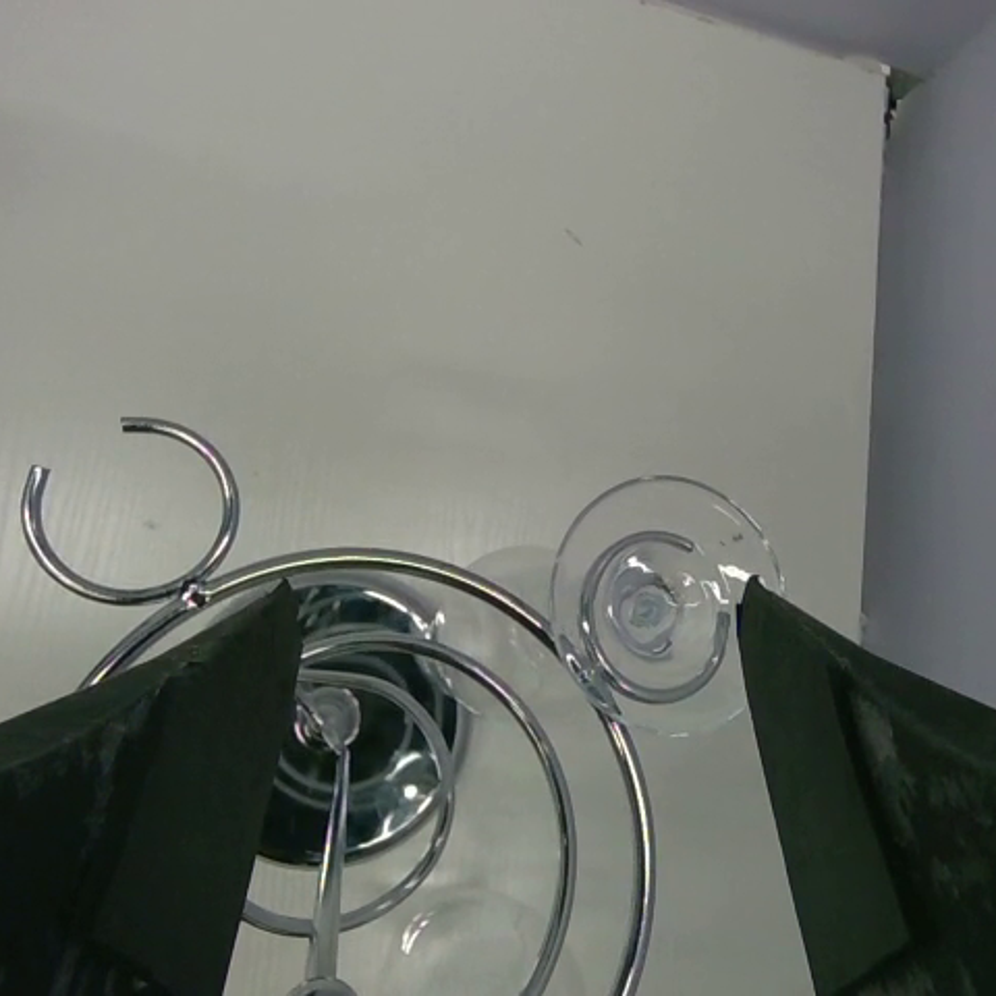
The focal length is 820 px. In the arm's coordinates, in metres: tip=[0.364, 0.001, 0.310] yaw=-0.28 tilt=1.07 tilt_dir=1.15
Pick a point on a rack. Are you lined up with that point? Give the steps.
Rack: at (133, 509)
Where the gripper would land if it went straight down: (406, 639)
Error right in the picture ≈ -0.135 m
Error up in the picture ≈ 0.065 m
Picture right, in the arm's axes = (cos(yaw), sin(yaw)) = (cos(-0.28), sin(-0.28)) = (0.961, -0.276)
Picture up, in the arm's axes = (-sin(yaw), cos(yaw)) = (0.276, 0.961)
Move = error right × picture right + error up × picture up = -0.135 × (0.961, -0.276) + 0.065 × (0.276, 0.961) = (-0.112, 0.100) m
New position = tip + move = (0.364, 0.001) + (-0.112, 0.100) = (0.252, 0.101) m
Length of the move = √((-0.112)² + 0.100²) = 0.150 m
Lined up (within 0.02 m)? 0.150 ≥ 0.02, so no
